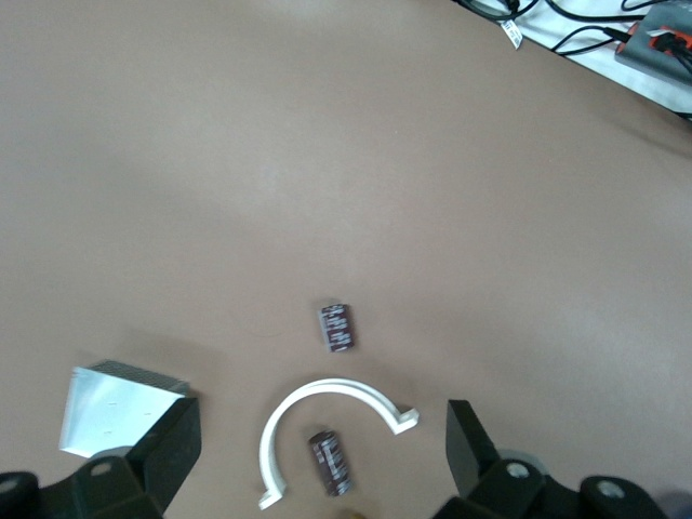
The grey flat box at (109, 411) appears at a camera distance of 45.9 cm.
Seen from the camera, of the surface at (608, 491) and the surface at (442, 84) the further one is the surface at (442, 84).
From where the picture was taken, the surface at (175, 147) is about 47.6 cm away.
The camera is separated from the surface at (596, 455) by 43.8 cm.
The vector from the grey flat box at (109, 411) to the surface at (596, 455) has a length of 52.7 cm.
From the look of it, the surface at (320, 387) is 44.8 cm from the camera.
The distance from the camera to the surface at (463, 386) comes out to 45.1 cm.
